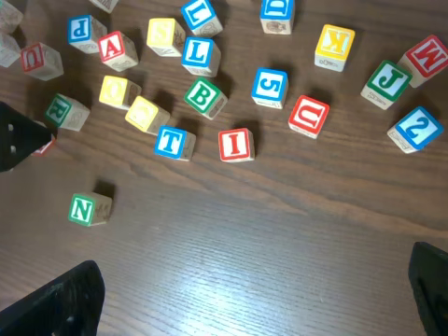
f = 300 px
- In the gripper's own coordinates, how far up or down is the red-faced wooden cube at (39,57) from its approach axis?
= up 1.6 inches
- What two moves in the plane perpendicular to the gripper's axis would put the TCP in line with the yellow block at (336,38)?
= right 3.3 inches and up 2.5 inches
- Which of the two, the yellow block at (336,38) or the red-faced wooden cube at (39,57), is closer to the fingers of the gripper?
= yellow block
